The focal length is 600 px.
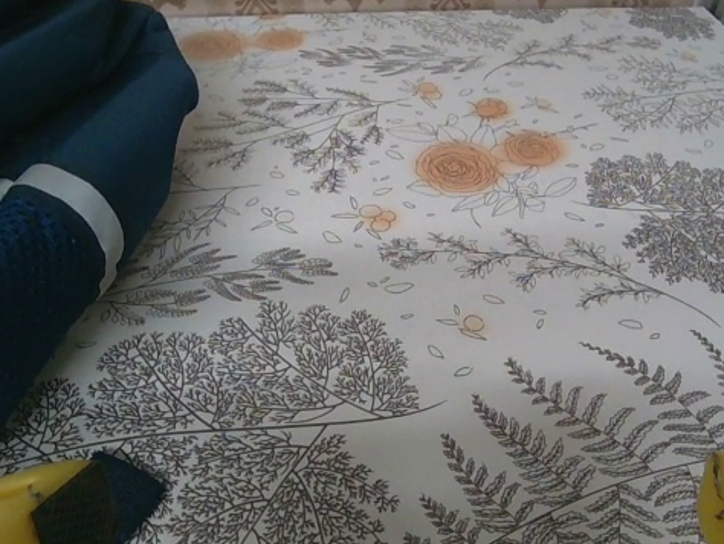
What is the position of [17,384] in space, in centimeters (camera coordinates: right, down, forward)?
(-9.6, 3.1, 17.1)

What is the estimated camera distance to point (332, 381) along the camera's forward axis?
7.96 inches

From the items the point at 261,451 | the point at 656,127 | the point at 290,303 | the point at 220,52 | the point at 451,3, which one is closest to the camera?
the point at 261,451

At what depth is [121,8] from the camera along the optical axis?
25.5 cm

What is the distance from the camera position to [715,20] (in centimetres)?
38.7

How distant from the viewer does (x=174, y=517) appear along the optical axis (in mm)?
173

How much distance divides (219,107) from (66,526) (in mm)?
264

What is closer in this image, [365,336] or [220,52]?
[365,336]

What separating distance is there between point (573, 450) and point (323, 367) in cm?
8.6

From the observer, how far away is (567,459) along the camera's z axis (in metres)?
0.181

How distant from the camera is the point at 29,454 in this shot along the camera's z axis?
187mm

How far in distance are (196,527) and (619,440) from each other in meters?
0.130

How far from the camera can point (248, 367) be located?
0.207 metres

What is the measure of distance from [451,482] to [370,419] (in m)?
0.032

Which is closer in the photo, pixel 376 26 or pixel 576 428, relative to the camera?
pixel 576 428

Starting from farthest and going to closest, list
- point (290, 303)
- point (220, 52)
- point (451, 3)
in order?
point (451, 3)
point (220, 52)
point (290, 303)

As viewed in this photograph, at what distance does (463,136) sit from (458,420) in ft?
0.518

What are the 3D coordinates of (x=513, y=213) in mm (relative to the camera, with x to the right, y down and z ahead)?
(67, -26, 257)

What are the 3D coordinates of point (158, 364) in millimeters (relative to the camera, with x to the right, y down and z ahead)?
(-69, 31, 208)

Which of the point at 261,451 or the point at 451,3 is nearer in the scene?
the point at 261,451

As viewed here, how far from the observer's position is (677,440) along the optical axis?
18.4 centimetres

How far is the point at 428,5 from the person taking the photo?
42.9 centimetres

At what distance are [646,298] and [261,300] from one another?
147 millimetres
